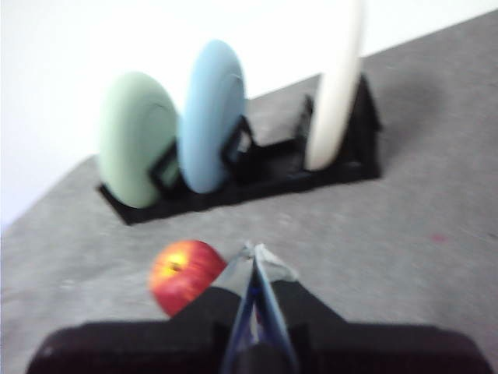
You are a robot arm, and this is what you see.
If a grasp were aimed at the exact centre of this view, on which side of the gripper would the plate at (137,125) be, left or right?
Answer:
left
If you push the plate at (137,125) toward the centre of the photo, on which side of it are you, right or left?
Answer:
left
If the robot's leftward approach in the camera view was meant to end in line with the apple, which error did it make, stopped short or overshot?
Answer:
stopped short
